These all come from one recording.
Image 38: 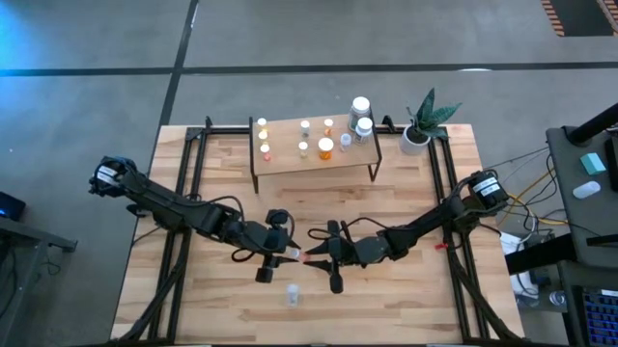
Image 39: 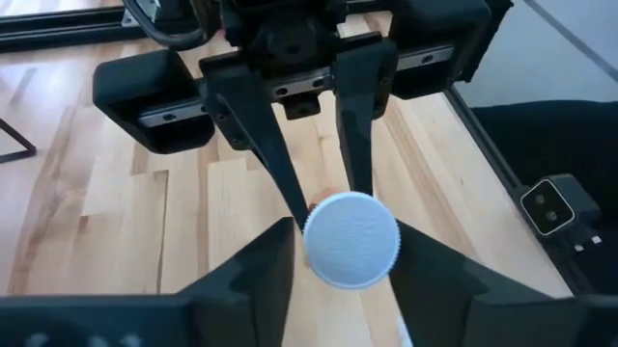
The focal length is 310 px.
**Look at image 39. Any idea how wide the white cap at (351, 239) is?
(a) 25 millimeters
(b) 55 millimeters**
(a) 25 millimeters

